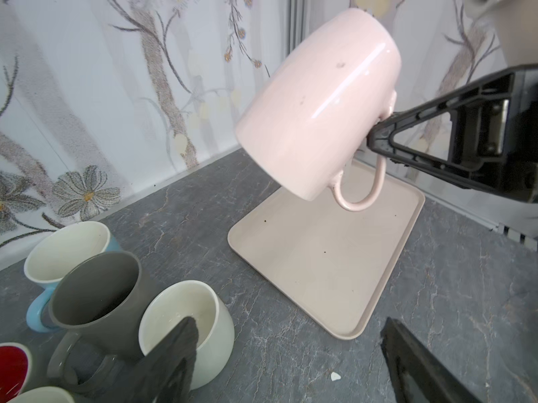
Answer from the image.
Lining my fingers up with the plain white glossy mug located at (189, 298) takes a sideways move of 123 mm left.
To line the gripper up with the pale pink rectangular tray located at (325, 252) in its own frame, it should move 66 mm right and 177 mm down.
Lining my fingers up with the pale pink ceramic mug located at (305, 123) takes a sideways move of 10 mm right.
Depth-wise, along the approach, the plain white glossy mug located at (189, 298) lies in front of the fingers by 136 mm.
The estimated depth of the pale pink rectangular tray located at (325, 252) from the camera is 409 mm.
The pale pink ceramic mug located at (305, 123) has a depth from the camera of 133 mm.
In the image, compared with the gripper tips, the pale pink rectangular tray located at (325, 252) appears higher.
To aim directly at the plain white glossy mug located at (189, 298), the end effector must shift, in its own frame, down.
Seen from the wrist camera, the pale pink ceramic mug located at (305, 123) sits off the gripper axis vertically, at 65 mm up.
